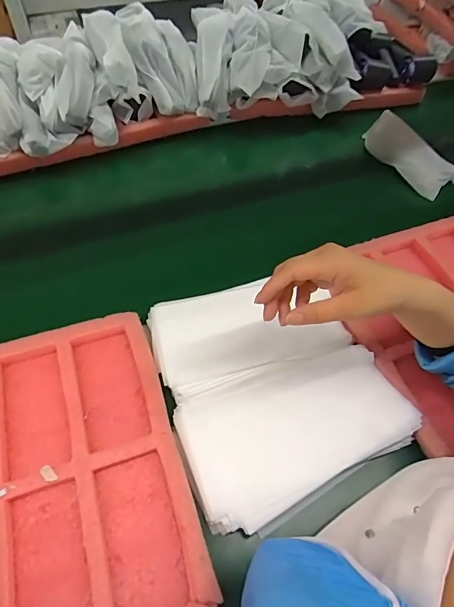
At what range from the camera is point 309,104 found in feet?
2.777

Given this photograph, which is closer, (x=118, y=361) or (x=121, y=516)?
(x=121, y=516)

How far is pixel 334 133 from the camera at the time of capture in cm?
87.6

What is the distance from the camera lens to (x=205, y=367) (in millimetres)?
488

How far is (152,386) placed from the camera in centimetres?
47.3

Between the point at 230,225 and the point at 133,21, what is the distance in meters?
0.418

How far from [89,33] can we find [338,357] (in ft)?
2.280

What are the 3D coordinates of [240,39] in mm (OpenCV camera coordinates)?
(26, -501, 790)

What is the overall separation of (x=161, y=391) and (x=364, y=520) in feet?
0.796

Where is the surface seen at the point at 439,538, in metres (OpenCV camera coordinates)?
(0.119, 0.131, 0.232)

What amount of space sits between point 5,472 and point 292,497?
28.8 cm

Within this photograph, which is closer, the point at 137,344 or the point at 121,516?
the point at 121,516

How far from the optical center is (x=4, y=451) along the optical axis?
1.390 feet

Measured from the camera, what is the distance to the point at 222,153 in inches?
33.52

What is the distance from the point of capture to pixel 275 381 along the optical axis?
0.487 m

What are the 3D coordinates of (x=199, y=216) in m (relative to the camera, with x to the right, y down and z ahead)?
(-0.045, -0.143, 0.686)

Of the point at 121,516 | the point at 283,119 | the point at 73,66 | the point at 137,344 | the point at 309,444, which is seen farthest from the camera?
the point at 283,119

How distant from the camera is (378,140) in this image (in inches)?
31.12

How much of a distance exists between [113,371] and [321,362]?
251 mm

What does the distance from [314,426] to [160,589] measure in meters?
0.215

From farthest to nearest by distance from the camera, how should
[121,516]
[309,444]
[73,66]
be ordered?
[73,66] > [309,444] > [121,516]

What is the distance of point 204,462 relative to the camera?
434 millimetres

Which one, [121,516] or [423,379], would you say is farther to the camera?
[423,379]
